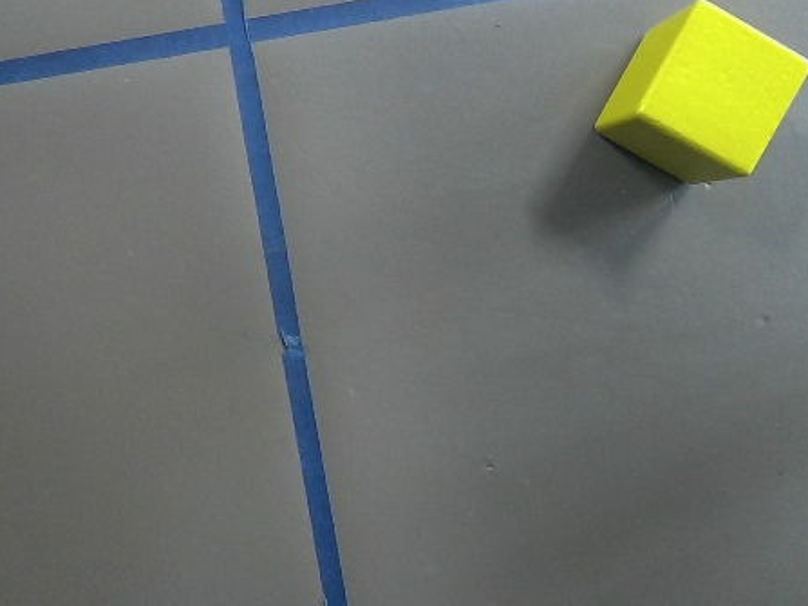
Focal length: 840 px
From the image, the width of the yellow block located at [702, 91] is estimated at 6.5 centimetres.
